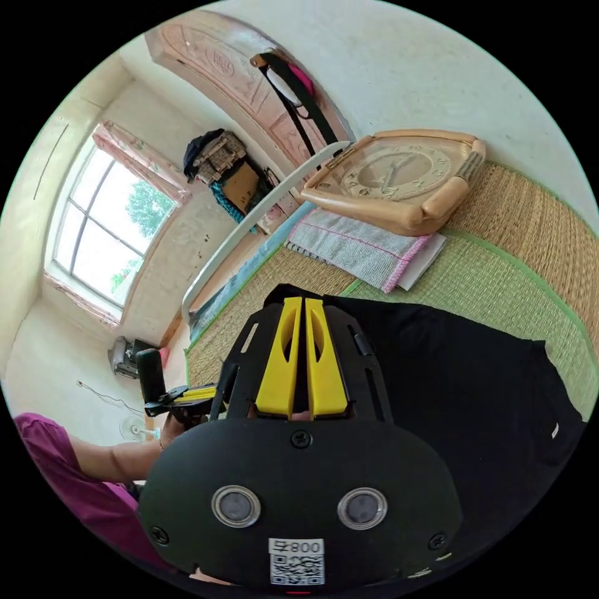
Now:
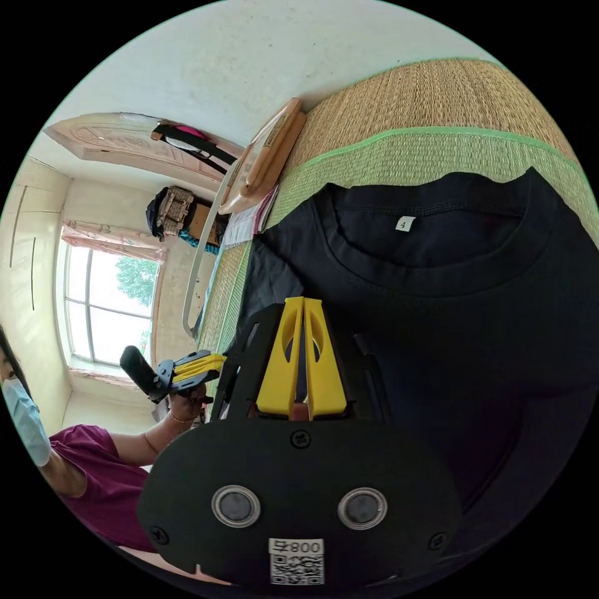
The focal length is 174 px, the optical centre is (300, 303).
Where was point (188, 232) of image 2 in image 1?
[221, 187]
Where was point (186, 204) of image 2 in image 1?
[234, 157]
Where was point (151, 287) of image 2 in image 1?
[157, 222]
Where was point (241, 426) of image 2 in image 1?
on the gripper
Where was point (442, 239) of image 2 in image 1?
out of view
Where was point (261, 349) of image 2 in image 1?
on the gripper
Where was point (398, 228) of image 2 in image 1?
out of view
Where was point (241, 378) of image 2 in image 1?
on the gripper
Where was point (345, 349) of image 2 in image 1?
on the gripper
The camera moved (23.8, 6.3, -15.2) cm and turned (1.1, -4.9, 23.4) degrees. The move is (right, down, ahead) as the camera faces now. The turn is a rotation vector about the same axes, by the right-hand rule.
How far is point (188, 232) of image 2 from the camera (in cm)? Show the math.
Same point in image 1: (221, 187)
Lens distortion: too large to triangulate
Estimated depth: about 174.2 cm
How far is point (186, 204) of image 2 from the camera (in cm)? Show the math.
Same point in image 1: (234, 157)
Lens distortion: too large to triangulate
Estimated depth: about 150.7 cm
